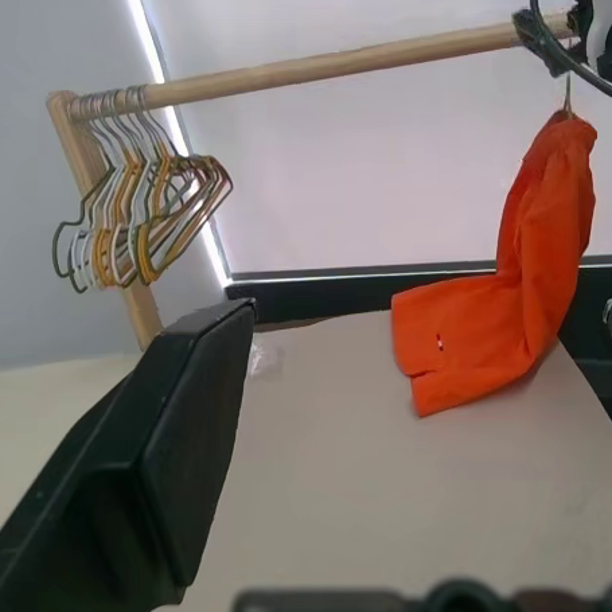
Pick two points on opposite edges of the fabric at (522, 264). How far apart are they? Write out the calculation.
Real span ≈ 27.8 cm
Endpoints: (413, 389), (592, 185)
Span in the image = √((592 − 413)² + (389 − 185)²) = 271 px
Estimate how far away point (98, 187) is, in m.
0.715
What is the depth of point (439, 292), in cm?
73.0
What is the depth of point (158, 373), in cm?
7.1
